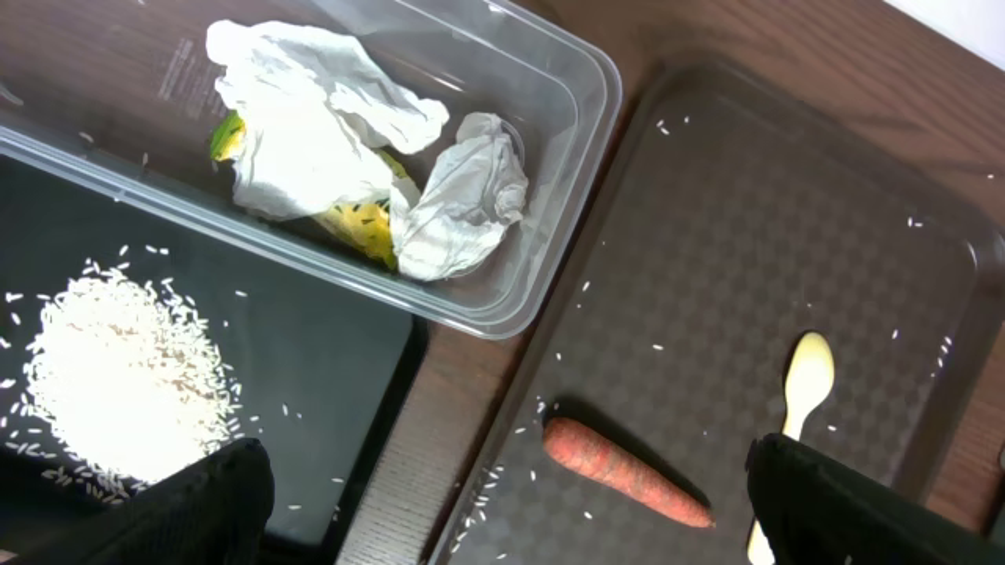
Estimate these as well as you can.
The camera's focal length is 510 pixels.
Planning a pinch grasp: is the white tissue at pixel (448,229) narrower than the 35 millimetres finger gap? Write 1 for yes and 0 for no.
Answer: 0
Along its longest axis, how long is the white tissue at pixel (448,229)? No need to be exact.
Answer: Around 90 millimetres, longest side.
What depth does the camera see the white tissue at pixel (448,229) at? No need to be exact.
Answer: About 259 millimetres.
